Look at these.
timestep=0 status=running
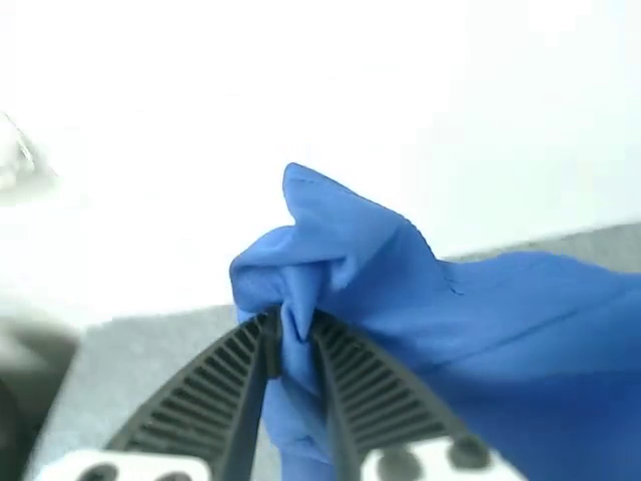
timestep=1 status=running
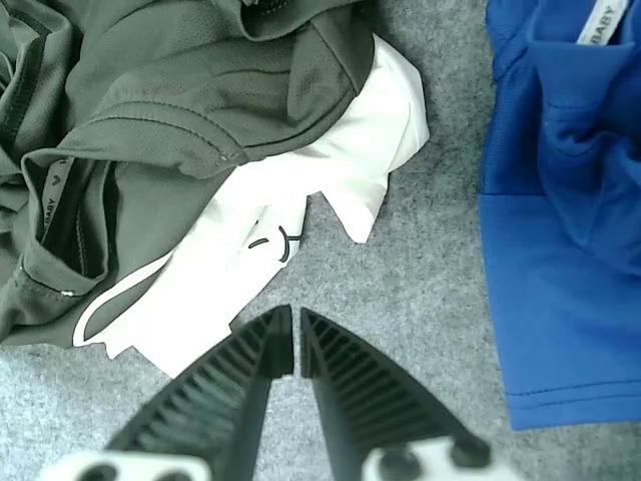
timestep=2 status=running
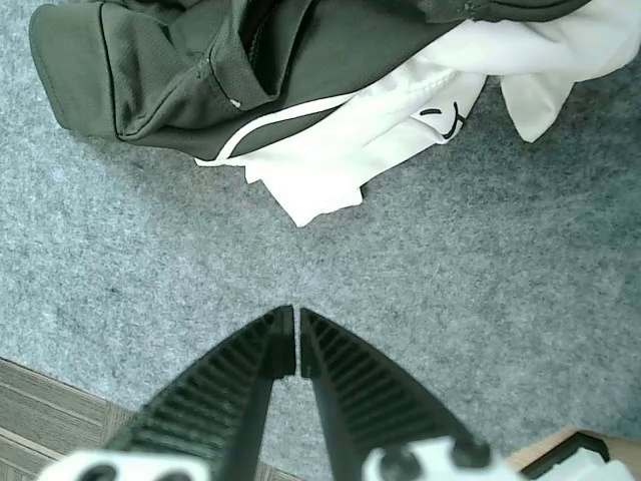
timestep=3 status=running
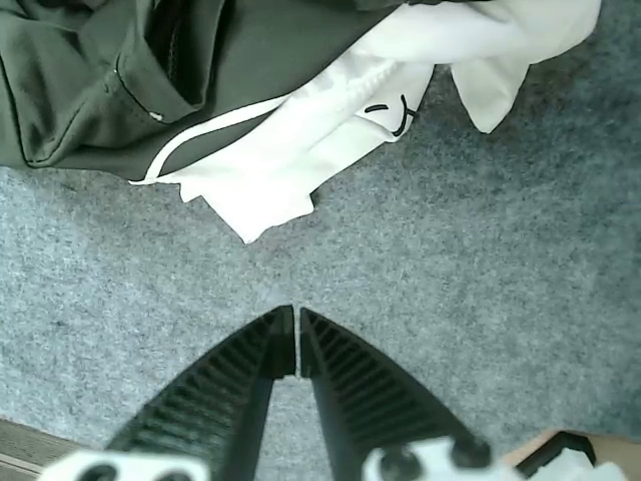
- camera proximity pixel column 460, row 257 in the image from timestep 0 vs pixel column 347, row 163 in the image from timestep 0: pixel column 347, row 163 in the image from timestep 0
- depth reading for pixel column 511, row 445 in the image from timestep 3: 22.8 cm
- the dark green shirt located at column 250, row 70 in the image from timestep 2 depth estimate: 18.6 cm
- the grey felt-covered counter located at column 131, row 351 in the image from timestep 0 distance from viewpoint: 56.9 cm
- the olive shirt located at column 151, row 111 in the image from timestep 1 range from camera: 17.1 cm
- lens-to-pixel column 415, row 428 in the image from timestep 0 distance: 8.5 cm
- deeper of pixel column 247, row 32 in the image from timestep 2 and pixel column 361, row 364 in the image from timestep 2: pixel column 247, row 32 in the image from timestep 2
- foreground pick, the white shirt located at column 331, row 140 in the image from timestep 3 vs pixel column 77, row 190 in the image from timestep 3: the white shirt located at column 331, row 140 in the image from timestep 3
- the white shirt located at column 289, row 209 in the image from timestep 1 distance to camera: 20.7 cm
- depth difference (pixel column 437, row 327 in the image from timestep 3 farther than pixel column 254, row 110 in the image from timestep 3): 4.9 cm
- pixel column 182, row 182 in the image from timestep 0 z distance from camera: 43.6 cm
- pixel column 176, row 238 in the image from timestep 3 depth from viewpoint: 24.0 cm
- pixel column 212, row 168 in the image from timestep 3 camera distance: 19.2 cm
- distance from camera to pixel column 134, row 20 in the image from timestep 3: 15.7 cm
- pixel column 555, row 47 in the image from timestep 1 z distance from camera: 14.1 cm
